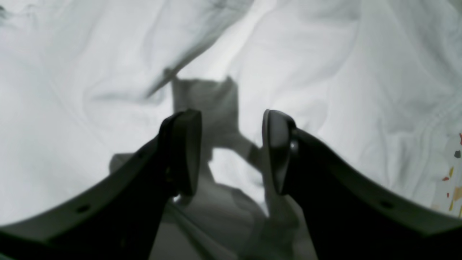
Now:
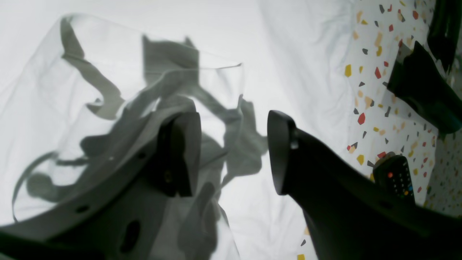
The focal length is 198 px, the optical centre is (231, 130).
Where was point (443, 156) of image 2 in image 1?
out of view
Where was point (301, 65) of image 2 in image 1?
out of view
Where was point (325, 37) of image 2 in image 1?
out of view
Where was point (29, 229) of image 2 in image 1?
on the gripper
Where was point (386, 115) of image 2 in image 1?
out of view
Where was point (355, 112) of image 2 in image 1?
out of view
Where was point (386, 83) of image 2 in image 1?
out of view
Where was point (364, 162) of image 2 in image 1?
out of view
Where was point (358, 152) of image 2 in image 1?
out of view
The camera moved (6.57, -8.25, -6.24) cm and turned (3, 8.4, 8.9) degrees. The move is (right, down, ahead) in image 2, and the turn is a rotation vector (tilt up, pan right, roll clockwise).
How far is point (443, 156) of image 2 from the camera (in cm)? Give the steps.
In image 1: out of view, so can't triangulate
Estimated depth ≈ 32.5 cm
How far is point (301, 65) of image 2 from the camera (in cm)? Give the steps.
In image 1: out of view, so can't triangulate
Estimated depth ≈ 20.2 cm
